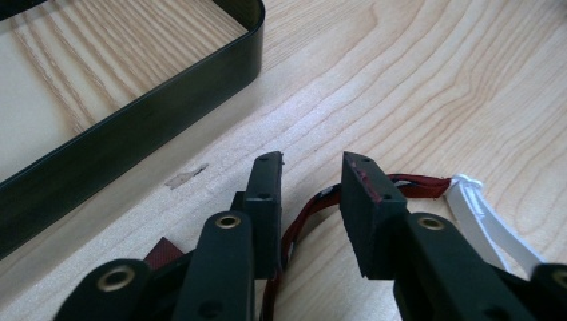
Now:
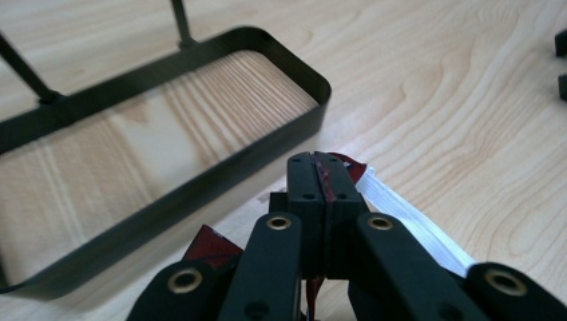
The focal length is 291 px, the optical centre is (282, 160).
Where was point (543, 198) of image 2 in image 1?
[558, 151]
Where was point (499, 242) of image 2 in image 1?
[504, 216]
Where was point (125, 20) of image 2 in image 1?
out of view
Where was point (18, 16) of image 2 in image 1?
out of view
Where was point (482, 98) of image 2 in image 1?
[478, 19]
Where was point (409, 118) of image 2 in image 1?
[383, 51]
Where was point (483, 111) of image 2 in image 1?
[480, 37]
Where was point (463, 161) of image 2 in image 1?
[455, 107]
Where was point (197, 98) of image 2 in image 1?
[67, 36]
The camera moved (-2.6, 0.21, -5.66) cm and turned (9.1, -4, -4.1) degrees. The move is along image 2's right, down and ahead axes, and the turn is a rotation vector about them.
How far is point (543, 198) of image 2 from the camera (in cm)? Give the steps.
In image 1: (558, 151)
Lens distortion: small
Without the rotation = (558, 151) rotated by (-9.1, 4, 4.1) degrees = (602, 221)
Parallax in x = 602 - 543 = 59 px
Pixels from centre = 602 - 282 = 320 px
Depth = (focal length × move right - pixels from centre × move ahead) / parallax = (291 × (-2.6) - 320 × (-5.66)) / 59 = (-756.6 - (-1811.2)) / 59 = 1054.6 / 59 = 17.9 cm
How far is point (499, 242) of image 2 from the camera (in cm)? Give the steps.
In image 1: (504, 216)
Lens distortion: small
Without the rotation = (504, 216) rotated by (-9.1, 4, 4.1) degrees = (544, 290)
Parallax in y = 290 - 242 = 48 px
Pixels from centre = 290 - 160 = 130 px
Depth = (focal length × move down - pixels from centre × move ahead) / parallax = (291 × 0.21 - 130 × (-5.66)) / 48 = (61.11 - (-735.8)) / 48 = 796.91 / 48 = 16.6 cm
